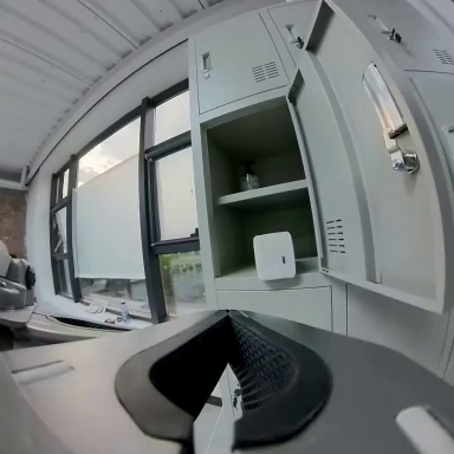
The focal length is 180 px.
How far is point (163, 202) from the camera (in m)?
1.397
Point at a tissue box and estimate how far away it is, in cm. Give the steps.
Position in the image: (276, 254)
Endpoints: (254, 259), (293, 254)
Size in pixels = sqrt((293 - 254)^2 + (259 - 254)^2) = 39 px
Physical size ≈ 7.6 cm
Distance from the camera = focal length * physical size / size in pixels = 180 * 7.6 / 39 = 35.1 cm
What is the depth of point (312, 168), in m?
0.342
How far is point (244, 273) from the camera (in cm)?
43.5
